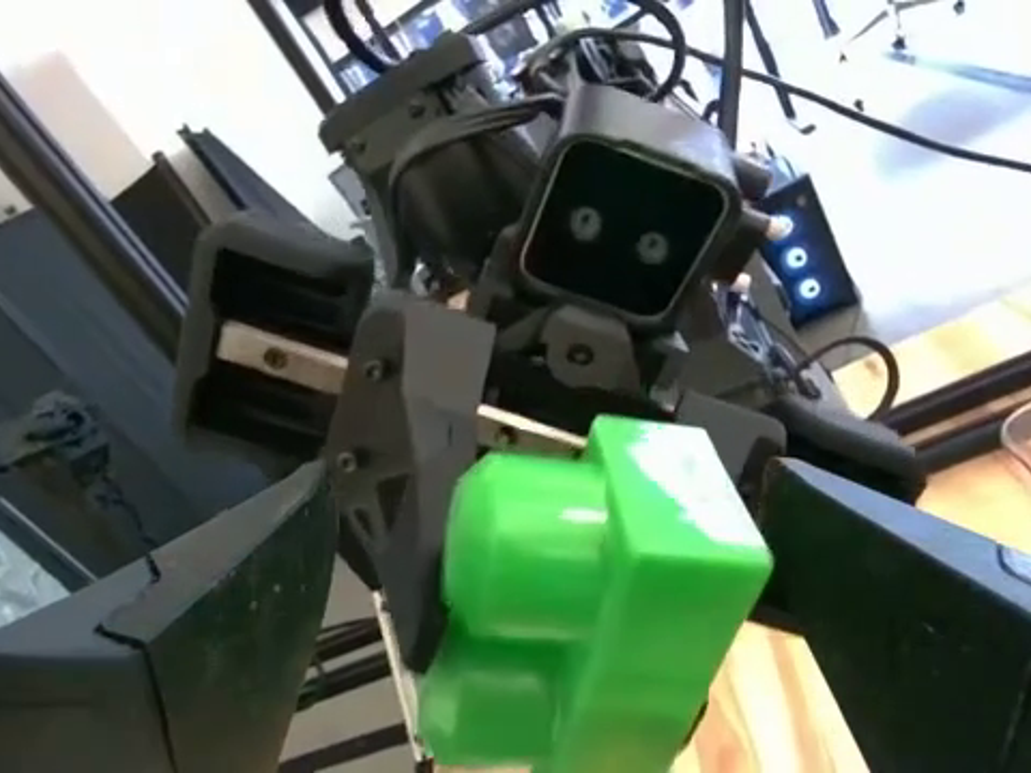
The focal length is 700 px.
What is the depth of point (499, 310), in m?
0.180
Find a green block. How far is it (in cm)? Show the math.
Location: (604, 567)
Edges: (442, 579), (745, 618)
Size in pixels = sqrt((745 - 442)**2 + (618 - 579)**2) = 305 px
Actual size ~ 4.0 cm
Distance = focal length * actual size / size in pixels = 700 * 4.0 / 305 = 9.2 cm
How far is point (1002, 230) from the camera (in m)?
2.229
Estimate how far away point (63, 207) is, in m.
0.496
